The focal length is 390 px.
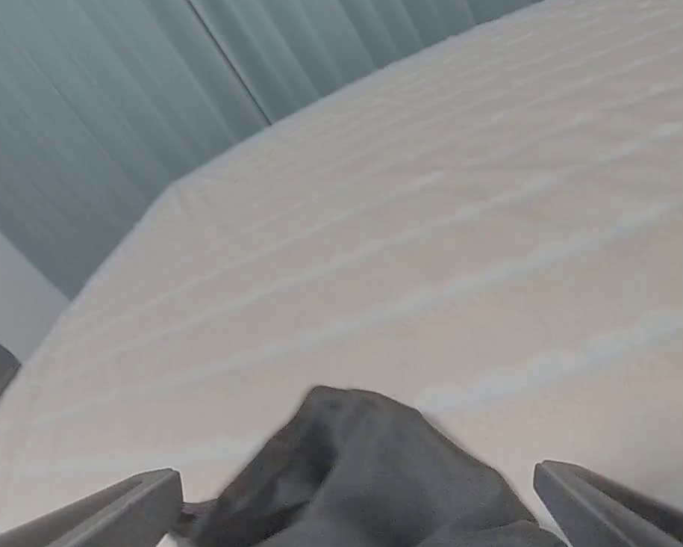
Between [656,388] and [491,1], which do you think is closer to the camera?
[656,388]

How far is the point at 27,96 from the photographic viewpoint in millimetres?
1305

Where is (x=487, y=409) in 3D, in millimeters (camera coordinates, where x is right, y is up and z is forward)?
(68, -64, 169)

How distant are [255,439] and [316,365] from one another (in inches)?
2.38

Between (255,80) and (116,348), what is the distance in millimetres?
1121

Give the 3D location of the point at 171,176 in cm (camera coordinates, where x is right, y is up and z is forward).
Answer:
(-72.2, 41.0, 154.3)

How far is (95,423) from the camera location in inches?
12.99

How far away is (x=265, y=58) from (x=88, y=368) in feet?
3.758

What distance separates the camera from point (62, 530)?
2.03 inches

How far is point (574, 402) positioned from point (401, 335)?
107mm

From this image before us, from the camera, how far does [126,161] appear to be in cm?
151.6

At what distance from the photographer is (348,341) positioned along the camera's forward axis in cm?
24.9

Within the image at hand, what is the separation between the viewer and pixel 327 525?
0.135m

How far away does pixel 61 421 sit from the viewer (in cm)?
37.2

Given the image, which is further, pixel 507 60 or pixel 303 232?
pixel 507 60

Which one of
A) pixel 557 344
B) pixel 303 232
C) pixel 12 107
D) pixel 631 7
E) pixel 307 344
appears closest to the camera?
pixel 557 344

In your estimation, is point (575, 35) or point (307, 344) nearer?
point (307, 344)

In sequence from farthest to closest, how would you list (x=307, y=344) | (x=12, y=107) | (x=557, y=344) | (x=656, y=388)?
(x=12, y=107)
(x=307, y=344)
(x=557, y=344)
(x=656, y=388)

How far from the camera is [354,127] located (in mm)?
607

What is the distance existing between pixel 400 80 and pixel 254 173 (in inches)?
13.46

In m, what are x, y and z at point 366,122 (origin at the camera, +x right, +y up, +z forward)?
(0.040, 0.244, 0.603)

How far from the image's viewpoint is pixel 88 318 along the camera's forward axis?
1.961 ft

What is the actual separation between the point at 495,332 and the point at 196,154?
4.974ft
